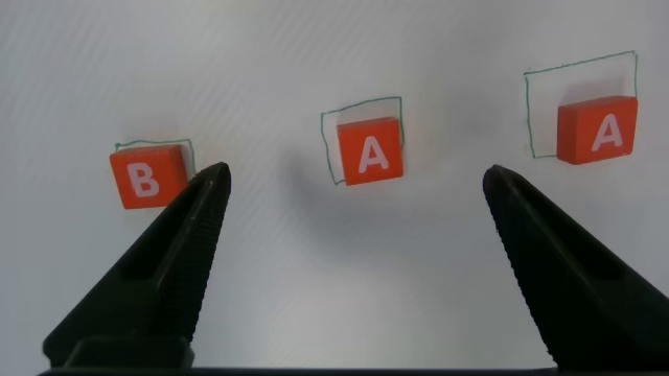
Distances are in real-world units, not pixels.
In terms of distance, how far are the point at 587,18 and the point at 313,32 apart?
13.5 centimetres

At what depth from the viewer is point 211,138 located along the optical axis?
177mm

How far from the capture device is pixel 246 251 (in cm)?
19.9

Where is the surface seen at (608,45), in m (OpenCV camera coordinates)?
(0.141, -0.071, 0.168)

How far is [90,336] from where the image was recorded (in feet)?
0.206

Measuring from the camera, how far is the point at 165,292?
75 millimetres

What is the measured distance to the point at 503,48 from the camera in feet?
0.548

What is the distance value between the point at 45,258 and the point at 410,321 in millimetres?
225

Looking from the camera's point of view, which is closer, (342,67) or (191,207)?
(191,207)

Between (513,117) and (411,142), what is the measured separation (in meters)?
0.056

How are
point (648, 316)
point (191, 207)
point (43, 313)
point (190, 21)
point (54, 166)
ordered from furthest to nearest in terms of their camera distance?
point (43, 313) → point (54, 166) → point (190, 21) → point (191, 207) → point (648, 316)

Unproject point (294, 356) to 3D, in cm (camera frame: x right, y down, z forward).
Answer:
(-2.3, 11.4, 22.5)

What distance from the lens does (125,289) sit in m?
0.072

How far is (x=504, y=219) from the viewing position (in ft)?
0.356

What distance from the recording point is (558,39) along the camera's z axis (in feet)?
0.545

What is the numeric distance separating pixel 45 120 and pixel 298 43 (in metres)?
0.135

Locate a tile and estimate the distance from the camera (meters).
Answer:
[372,154], 0.167 meters

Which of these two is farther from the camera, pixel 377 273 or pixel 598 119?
pixel 377 273
